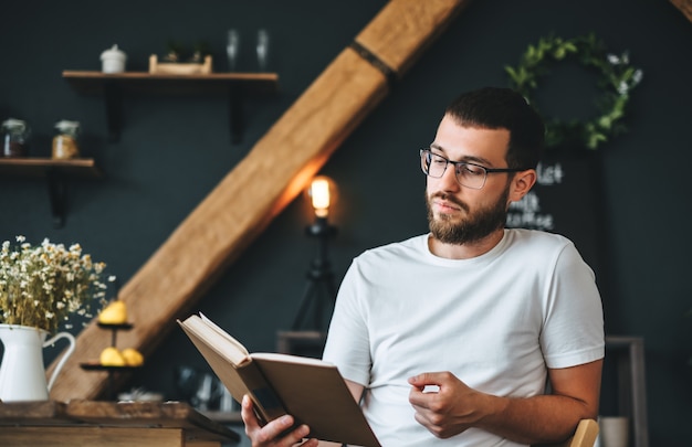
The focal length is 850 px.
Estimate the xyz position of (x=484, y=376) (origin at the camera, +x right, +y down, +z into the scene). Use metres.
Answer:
(0.29, 0.32, 1.77)

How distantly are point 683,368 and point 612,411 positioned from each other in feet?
1.29

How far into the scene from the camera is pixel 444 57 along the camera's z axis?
13.6 ft

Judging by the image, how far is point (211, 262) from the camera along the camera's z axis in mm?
3676

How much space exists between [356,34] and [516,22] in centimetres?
79

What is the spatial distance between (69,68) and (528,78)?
2.18m

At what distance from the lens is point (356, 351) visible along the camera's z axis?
76.1 inches

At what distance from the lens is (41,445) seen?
1.70 meters

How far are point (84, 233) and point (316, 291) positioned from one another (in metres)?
1.10

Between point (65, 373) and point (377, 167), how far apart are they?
1670 millimetres

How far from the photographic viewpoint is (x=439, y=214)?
1888mm

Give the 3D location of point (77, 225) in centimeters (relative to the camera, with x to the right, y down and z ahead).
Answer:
(-123, 1, 391)

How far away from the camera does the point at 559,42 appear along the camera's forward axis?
13.4 ft

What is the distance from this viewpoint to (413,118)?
409 cm

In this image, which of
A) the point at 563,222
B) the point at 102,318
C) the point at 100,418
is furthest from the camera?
the point at 563,222

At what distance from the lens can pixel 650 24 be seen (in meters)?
4.17

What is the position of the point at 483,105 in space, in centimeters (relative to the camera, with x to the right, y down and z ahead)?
(30, -26, 188)

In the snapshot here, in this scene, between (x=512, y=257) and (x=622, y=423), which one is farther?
(x=622, y=423)

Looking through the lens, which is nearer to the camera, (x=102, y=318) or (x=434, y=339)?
(x=434, y=339)

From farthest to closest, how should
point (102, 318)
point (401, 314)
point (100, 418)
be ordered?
point (102, 318), point (401, 314), point (100, 418)

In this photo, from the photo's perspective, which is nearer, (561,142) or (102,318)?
(102,318)

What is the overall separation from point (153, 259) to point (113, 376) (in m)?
0.52

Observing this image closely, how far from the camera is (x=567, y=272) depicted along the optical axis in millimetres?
1814
